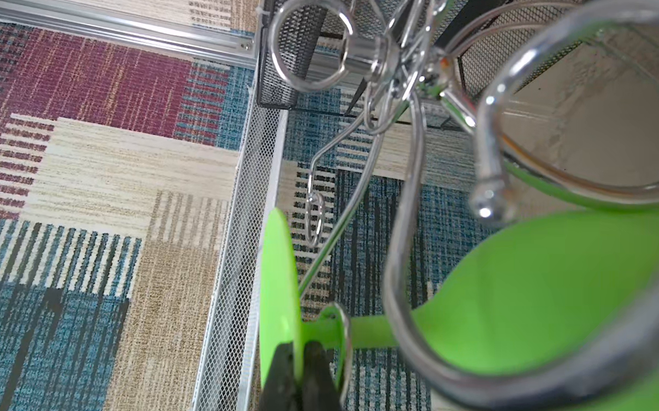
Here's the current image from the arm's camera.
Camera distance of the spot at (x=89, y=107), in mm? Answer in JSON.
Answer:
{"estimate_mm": 493}
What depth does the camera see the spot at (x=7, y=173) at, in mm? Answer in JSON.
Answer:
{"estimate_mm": 443}
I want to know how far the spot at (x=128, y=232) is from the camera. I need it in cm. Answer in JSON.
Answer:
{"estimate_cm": 46.9}
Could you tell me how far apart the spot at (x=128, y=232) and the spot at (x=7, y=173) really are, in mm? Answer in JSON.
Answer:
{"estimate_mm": 172}
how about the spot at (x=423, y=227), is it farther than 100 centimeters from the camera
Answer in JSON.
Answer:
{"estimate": false}
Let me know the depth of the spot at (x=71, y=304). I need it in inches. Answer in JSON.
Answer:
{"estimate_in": 17.0}
